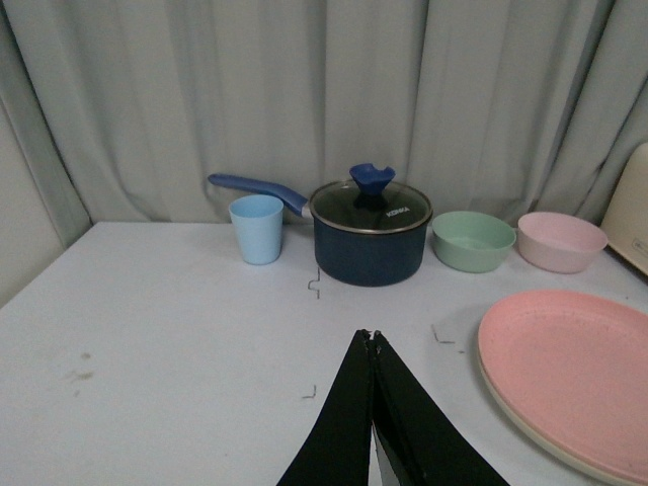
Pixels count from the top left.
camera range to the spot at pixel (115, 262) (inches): 23.4
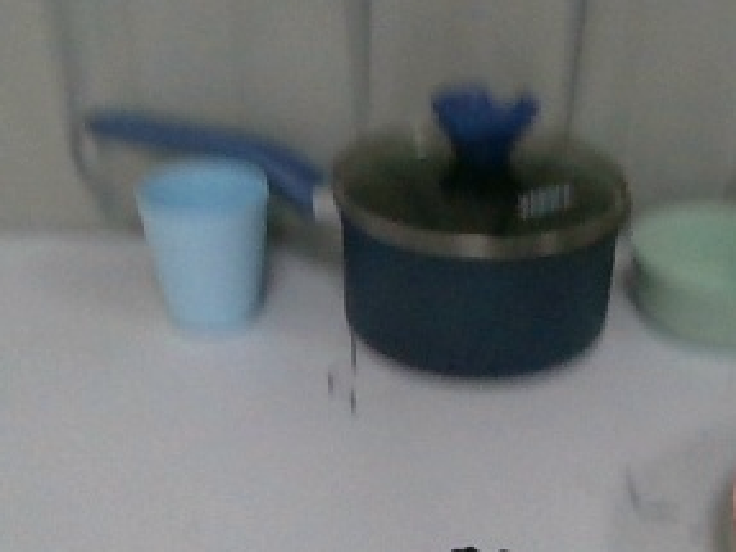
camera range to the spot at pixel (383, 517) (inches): 18.7
